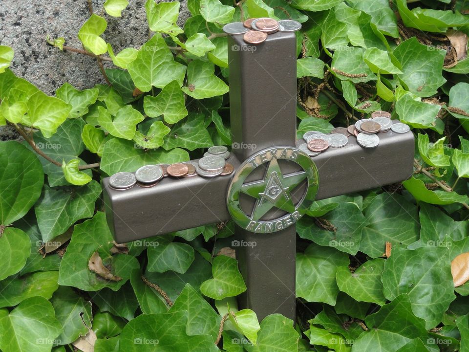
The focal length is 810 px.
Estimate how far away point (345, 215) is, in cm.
77.4
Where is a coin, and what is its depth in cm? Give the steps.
Location: (149, 174)
Endpoints: (135, 176), (164, 171)
Size in pixels = sqrt((164 - 135)**2 + (176 - 171)**2) = 29 px
Real size ~ 2.4 cm
Depth = focal length * real size / size in pixels = 810 * 2.4 / 29 = 67.0 cm
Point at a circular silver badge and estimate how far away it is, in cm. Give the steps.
Location: (272, 189)
Endpoints: (234, 220), (311, 160)
Size in pixels = sqrt((311 - 234)**2 + (220 - 160)**2) = 98 px
Real size ~ 8.2 cm
Depth = focal length * real size / size in pixels = 810 * 8.2 / 98 = 67.8 cm
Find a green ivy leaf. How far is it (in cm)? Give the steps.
Location: (135, 157)
Endpoints: (101, 159), (188, 156)
Size in pixels = sqrt((188 - 101)**2 + (159 - 156)**2) = 87 px
Real size ~ 8.0 cm
Depth = focal length * real size / size in pixels = 810 * 8.0 / 87 = 74.5 cm
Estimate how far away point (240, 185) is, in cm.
66.4
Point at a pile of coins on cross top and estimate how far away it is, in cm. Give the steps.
Location: (176, 170)
Endpoints: (109, 184), (229, 156)
Size in pixels = sqrt((229 - 109)**2 + (184 - 156)**2) = 123 px
Real size ~ 10.0 cm
Depth = focal length * real size / size in pixels = 810 * 10.0 / 123 = 65.9 cm
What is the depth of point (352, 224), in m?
0.773
